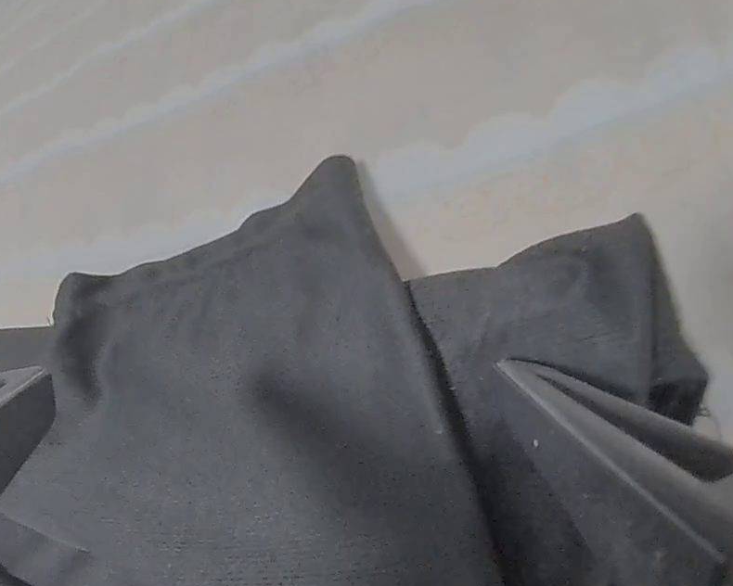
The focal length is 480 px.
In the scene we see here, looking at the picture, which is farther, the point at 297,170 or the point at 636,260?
the point at 297,170

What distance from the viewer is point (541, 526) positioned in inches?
4.06

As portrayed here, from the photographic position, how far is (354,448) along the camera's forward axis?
121mm

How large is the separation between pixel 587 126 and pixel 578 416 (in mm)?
83

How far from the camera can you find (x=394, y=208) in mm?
146

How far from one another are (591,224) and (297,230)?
85mm

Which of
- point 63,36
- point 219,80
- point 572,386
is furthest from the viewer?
point 63,36

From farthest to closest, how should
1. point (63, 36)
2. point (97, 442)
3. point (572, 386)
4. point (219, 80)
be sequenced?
point (63, 36) → point (219, 80) → point (97, 442) → point (572, 386)

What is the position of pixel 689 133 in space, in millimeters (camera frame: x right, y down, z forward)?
(88, -35, 115)

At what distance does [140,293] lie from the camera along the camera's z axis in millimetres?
172

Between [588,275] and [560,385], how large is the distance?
0.030 meters

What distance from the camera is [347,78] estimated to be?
16.7 centimetres

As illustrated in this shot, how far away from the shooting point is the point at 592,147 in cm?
12.5

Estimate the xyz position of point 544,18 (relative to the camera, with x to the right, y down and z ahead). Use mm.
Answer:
(62, -84, 139)

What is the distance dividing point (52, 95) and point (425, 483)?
13.39 inches

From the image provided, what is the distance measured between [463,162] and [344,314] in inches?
2.21

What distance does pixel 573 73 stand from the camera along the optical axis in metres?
0.131

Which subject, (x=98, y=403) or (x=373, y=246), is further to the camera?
(x=98, y=403)

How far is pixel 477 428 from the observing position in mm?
113

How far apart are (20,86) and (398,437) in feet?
1.351

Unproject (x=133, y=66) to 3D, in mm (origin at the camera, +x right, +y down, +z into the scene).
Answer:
(-136, -129, 238)

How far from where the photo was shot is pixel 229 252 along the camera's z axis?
16.0cm

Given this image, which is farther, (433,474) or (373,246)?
(373,246)
